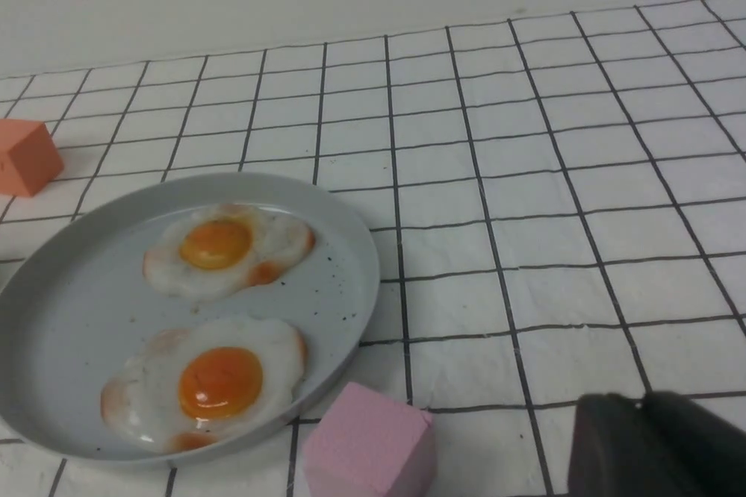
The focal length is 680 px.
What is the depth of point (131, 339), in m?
0.33
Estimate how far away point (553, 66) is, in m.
0.47
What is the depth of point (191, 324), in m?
0.33
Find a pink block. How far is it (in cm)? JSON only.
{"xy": [369, 455], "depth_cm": 22.6}
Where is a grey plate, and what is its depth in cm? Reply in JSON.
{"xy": [54, 313], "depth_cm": 34.5}
